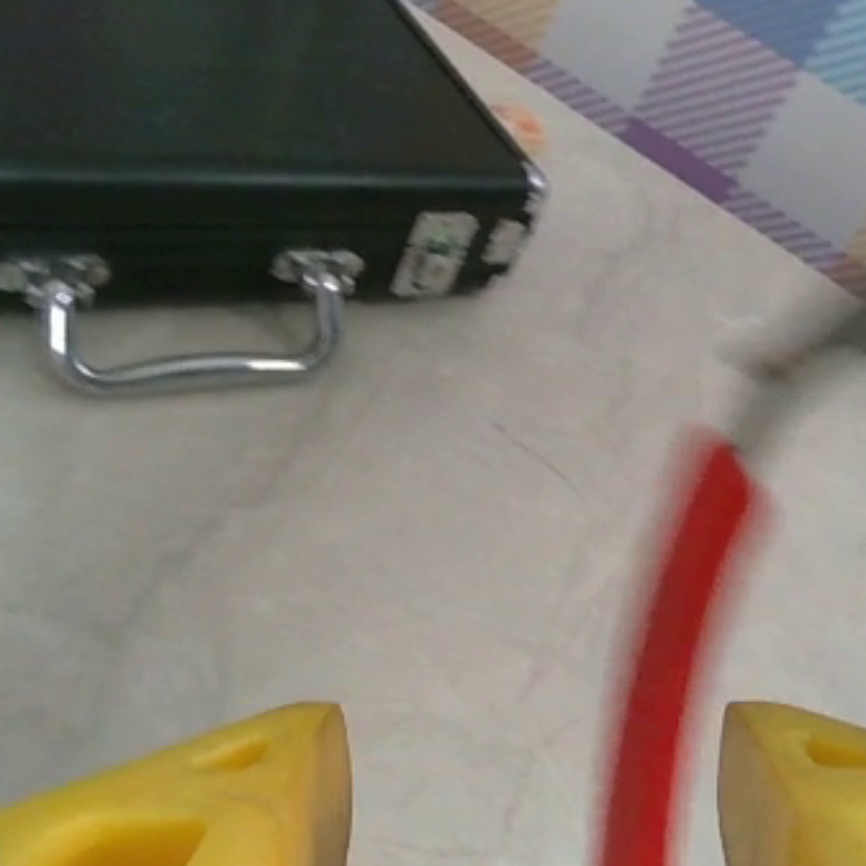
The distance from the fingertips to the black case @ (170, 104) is 0.323 m.
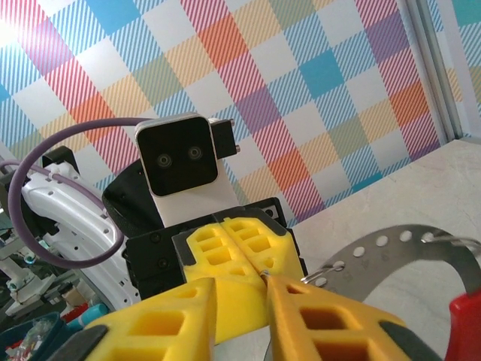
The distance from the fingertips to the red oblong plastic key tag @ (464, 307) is 0.086 m.
